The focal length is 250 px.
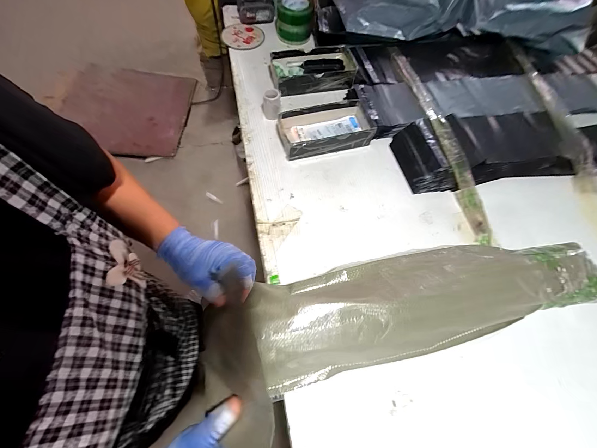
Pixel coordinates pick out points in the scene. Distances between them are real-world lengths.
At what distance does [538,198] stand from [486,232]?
208 mm

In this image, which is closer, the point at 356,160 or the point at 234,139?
the point at 356,160

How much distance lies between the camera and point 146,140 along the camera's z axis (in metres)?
1.591

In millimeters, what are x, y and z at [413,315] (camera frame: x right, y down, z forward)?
(173, 137, 377)

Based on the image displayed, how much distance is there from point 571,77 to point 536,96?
0.199 m

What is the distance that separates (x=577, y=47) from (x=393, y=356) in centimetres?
114.1

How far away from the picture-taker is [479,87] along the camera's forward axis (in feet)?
2.406

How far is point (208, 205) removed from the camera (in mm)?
1446

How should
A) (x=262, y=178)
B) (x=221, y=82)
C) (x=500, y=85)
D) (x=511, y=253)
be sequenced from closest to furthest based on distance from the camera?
1. (x=511, y=253)
2. (x=262, y=178)
3. (x=500, y=85)
4. (x=221, y=82)

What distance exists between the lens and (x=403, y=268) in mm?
418

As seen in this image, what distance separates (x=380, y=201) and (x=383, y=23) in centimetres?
60.1

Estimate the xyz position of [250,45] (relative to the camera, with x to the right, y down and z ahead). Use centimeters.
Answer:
(-14.9, -55.7, 78.3)

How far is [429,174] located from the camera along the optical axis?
57.4cm

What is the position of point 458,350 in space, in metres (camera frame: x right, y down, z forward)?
(0.277, 0.218, 0.434)

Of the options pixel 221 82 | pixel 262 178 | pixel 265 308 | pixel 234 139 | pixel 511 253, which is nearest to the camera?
pixel 265 308

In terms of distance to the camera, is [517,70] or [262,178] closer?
[262,178]

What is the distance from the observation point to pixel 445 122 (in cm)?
64.7

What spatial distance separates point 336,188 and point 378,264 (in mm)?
215

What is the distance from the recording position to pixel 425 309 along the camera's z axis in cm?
38.1

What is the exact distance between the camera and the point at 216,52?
1.652 metres

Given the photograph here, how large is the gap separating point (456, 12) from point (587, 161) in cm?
58.6

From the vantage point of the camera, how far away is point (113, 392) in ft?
0.712

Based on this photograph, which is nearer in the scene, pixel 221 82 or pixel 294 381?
pixel 294 381
